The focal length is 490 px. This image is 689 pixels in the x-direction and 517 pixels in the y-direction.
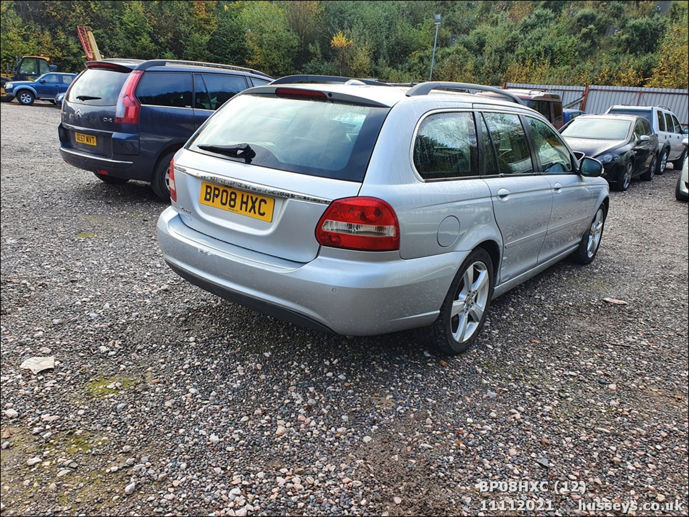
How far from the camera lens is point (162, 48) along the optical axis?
1259 inches

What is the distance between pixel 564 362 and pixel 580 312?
1038 mm

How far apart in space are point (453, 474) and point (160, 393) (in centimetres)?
161

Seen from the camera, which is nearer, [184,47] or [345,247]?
[345,247]

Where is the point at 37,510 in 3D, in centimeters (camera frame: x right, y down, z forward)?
(-123, 101, 198)

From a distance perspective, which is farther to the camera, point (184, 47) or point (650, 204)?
point (184, 47)

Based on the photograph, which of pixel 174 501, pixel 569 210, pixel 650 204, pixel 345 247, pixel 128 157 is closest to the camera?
pixel 174 501

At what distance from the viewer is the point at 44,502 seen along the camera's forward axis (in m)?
2.02

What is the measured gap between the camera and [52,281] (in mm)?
4047

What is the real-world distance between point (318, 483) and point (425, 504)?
475 millimetres

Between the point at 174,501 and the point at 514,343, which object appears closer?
the point at 174,501

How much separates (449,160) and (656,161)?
12556 mm

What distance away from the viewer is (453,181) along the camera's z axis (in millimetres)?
3037

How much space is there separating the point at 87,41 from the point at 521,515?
18.7m

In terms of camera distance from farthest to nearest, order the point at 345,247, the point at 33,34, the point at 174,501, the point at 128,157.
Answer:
the point at 33,34, the point at 128,157, the point at 345,247, the point at 174,501

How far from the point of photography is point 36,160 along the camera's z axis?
9.16 m

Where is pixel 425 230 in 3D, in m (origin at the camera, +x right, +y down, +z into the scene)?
(0.45, -0.16, 2.76)

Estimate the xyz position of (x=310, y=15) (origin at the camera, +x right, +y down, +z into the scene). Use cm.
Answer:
(-261, -1867, 3803)

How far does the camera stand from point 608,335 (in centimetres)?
388

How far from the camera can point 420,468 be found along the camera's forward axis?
7.68 ft

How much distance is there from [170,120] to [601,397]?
5.76 meters

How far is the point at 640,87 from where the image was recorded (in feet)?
82.7

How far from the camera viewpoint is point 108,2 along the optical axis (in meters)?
30.8
